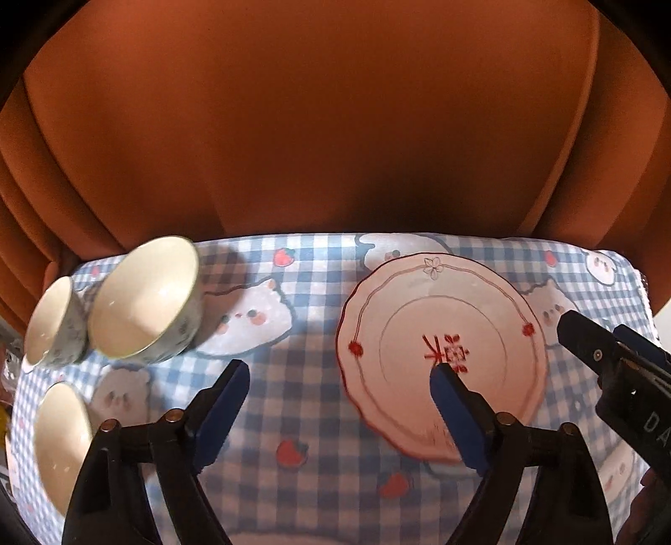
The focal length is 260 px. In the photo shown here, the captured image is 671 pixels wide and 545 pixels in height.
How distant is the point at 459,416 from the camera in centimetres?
7.5

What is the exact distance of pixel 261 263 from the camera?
27.0 cm

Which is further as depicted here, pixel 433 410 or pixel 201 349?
pixel 201 349

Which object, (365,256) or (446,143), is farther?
(365,256)

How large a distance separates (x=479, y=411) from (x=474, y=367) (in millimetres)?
137

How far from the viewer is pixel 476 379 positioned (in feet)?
0.592

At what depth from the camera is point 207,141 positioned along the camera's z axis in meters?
0.185

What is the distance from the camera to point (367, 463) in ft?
0.508

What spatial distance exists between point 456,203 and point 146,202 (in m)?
0.359

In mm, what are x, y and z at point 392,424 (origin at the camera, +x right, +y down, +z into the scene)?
(35, 83, 146)

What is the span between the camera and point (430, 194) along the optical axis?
0.240 m

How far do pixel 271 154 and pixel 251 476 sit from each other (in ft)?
0.886

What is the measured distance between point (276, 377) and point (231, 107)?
0.752 feet

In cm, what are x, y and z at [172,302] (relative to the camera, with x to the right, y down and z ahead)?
(-15.8, 0.9, 21.0)

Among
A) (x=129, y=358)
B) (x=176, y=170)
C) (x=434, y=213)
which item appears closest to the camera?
(x=129, y=358)

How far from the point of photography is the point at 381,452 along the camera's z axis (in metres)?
0.159

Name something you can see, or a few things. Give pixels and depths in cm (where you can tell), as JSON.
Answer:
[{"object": "curtain", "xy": [336, 125], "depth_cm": 18.4}, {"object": "desk", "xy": [319, 293], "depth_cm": 24.4}, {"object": "pink-rimmed plate", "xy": [440, 348], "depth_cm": 19.9}, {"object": "small bowl", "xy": [50, 323]}, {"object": "big bowl", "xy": [143, 297], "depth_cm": 20.4}]

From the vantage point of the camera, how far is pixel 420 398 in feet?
0.577
